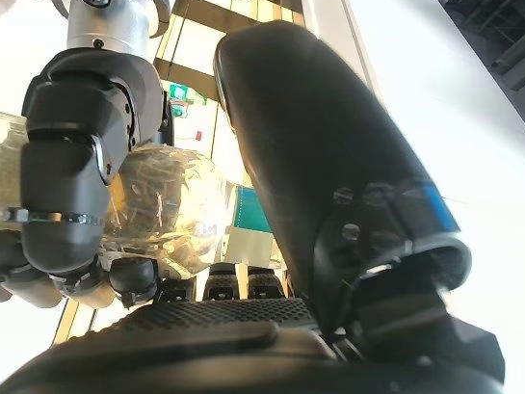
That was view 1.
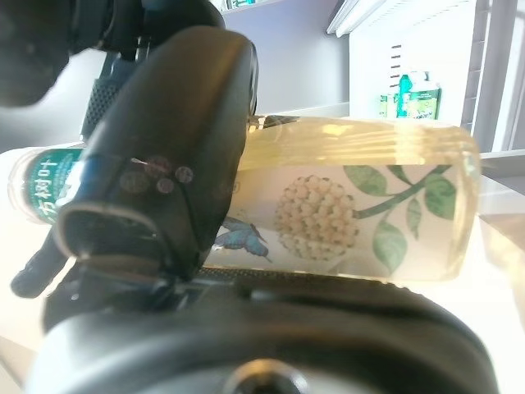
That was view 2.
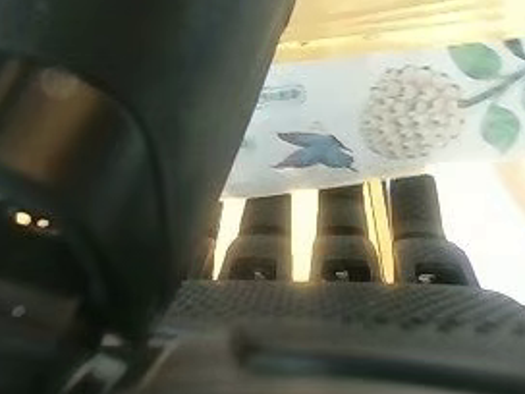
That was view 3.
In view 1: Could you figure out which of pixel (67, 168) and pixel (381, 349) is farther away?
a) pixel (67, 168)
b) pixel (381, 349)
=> a) pixel (67, 168)
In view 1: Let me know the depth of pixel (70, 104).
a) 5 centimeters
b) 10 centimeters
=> b) 10 centimeters
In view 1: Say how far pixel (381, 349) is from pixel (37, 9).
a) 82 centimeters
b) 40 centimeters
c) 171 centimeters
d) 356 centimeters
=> b) 40 centimeters
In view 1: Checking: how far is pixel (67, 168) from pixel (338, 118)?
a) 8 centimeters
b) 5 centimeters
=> a) 8 centimeters
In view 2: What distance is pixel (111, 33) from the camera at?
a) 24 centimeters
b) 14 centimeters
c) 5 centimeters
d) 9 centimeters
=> b) 14 centimeters
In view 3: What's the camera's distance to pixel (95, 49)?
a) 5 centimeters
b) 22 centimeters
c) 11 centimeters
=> a) 5 centimeters
